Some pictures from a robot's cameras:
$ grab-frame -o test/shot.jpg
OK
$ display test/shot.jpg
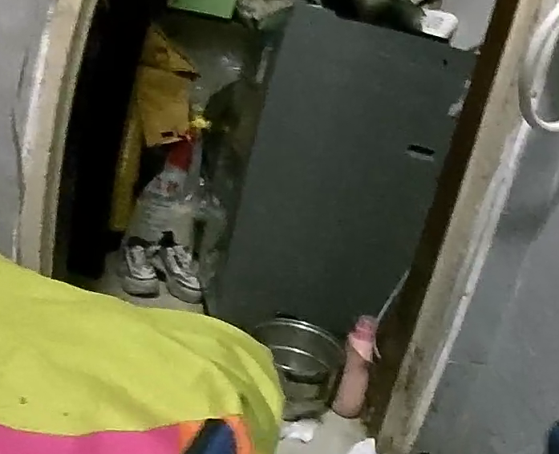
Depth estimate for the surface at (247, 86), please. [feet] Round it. 4 feet
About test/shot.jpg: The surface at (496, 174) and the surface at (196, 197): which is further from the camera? the surface at (196, 197)
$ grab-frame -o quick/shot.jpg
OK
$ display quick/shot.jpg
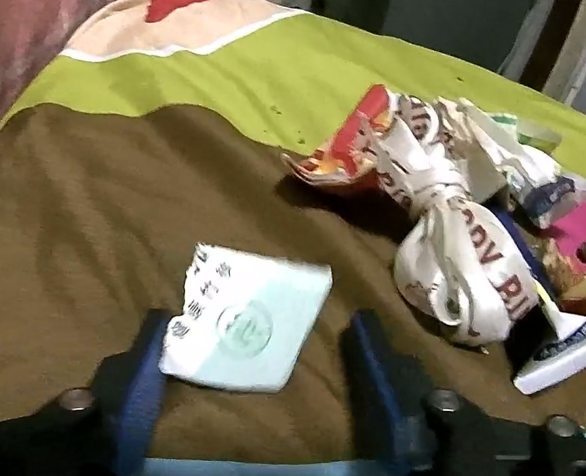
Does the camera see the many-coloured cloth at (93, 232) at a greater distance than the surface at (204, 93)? no
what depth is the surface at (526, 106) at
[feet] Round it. 1 foot
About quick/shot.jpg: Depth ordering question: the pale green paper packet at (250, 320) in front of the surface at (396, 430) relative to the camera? no
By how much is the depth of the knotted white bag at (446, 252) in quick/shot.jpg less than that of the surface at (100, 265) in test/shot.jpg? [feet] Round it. 4 feet
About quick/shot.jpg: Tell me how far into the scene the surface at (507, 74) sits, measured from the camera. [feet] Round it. 4 feet
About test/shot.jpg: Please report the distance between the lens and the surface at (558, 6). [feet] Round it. 2 feet
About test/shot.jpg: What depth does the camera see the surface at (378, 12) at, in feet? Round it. 4 feet
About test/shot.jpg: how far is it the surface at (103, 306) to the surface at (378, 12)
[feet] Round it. 4 feet
